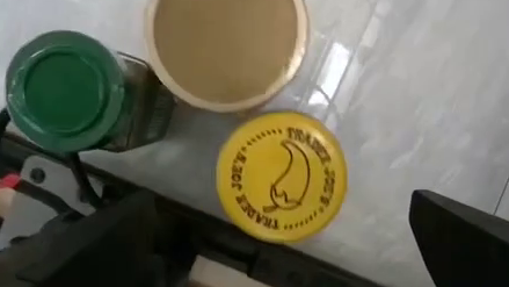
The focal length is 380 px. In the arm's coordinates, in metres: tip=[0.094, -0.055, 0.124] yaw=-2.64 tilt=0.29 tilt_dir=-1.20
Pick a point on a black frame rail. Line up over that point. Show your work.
Black frame rail: at (259, 264)
Where the gripper would land: (275, 186)
Error right in the image ≈ -0.001 m
Error up in the image ≈ -0.064 m
Image right, in the arm's axes = (cos(yaw), sin(yaw)) = (cos(-2.64), sin(-2.64)) = (-0.877, -0.481)
Image up, in the arm's axes = (-sin(yaw), cos(yaw)) = (0.481, -0.877)
Move = error right × image right + error up × image up = -0.001 × (-0.877, -0.481) + (-0.064) × (0.481, -0.877) = (-0.030, 0.057) m
New position = tip + move = (0.094, -0.055) + (-0.030, 0.057) = (0.064, 0.002) m
Length of the move = √((-0.030)² + 0.057²) = 0.064 m
Already lined up (within 0.02 m)? 0.064 ≥ 0.02, so no
